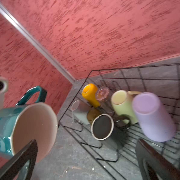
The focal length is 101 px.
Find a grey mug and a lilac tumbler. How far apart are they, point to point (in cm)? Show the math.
Grey mug: pixel (78, 112), depth ≈ 44.9 cm
Lilac tumbler: pixel (153, 118), depth ≈ 23.3 cm
Offset in the image plane ≈ 19.0 cm
Depth offset = 44.9 − 23.3 = 21.6 cm
Straight-line distance = √(offset in the image plane² + depth offset²) = √(19.0² + 21.6²) = 28.8 cm
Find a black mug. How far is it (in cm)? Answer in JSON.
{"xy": [102, 126], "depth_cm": 31.9}
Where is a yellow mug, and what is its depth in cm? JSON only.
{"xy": [90, 93], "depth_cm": 47.3}
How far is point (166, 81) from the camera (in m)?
0.401
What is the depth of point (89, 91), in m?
0.477
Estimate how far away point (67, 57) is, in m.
0.775
